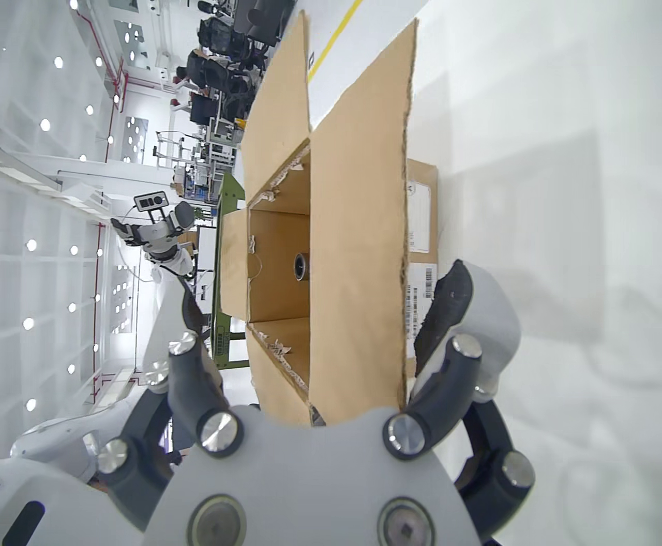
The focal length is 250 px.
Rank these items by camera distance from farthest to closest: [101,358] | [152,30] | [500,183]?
[101,358], [152,30], [500,183]

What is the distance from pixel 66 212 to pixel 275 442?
7430 mm

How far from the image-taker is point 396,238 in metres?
0.12

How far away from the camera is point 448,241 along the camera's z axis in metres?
0.27

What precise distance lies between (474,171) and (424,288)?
130mm

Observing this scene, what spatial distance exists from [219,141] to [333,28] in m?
2.89

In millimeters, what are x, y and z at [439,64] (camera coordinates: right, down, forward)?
(141, -233, 274)

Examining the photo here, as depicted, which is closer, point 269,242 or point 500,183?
point 500,183

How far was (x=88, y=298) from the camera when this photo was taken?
5543mm

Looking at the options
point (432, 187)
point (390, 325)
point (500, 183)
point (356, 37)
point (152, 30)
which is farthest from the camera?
point (152, 30)

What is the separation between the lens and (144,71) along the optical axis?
540.5 centimetres

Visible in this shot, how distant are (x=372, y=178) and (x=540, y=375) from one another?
0.21 m

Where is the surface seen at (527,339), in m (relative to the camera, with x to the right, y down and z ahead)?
(0.176, 0.067, 0.197)

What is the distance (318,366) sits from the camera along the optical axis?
0.18m

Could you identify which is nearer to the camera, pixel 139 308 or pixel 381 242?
pixel 381 242

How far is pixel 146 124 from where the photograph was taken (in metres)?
5.55

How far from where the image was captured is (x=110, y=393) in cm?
517.1

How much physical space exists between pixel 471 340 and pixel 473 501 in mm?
41

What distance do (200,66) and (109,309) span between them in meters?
5.74

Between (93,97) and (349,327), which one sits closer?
(349,327)

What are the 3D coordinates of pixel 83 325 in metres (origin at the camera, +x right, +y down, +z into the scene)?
(-5.396, 1.465, 5.318)

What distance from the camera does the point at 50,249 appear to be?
4521mm

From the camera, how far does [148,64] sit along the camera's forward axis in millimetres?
5317
